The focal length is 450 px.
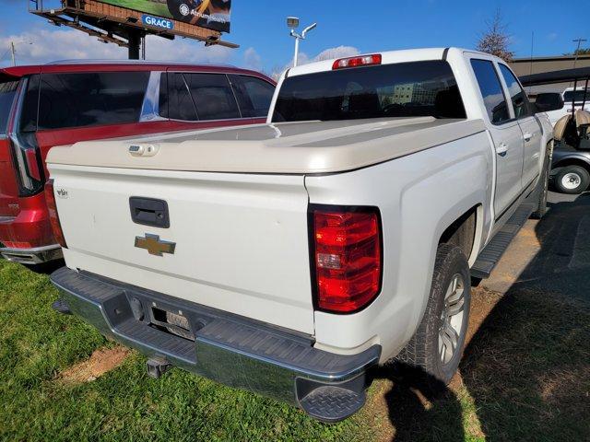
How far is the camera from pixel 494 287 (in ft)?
13.0

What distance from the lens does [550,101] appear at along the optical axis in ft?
16.2

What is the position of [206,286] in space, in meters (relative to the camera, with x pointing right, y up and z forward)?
(-0.42, -0.31, 2.08)

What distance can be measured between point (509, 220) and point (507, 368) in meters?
1.93

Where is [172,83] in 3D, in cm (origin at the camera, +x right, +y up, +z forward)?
(-147, 166, 538)

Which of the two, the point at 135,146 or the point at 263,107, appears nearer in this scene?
the point at 135,146

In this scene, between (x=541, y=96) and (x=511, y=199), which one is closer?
(x=511, y=199)

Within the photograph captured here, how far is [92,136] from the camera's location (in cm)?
439

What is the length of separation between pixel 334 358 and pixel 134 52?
21.4 metres

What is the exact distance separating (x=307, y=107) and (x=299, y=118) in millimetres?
124

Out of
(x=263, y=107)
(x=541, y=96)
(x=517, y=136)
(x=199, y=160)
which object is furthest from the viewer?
(x=263, y=107)

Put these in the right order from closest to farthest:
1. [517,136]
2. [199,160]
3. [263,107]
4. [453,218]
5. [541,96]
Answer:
[199,160] < [453,218] < [517,136] < [541,96] < [263,107]

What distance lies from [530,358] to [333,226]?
2.05 m

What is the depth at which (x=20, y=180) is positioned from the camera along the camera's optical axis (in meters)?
3.75

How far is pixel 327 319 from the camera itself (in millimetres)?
1762

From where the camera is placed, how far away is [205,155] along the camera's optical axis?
190cm

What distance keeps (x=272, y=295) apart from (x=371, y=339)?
1.46ft

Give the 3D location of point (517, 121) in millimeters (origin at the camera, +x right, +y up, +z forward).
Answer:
(1982, 891, 3967)

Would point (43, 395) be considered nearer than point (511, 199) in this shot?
Yes

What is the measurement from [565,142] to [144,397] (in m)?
8.72

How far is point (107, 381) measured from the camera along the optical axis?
2838 mm

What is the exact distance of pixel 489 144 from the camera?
302 centimetres

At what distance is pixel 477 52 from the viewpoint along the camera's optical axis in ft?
12.0
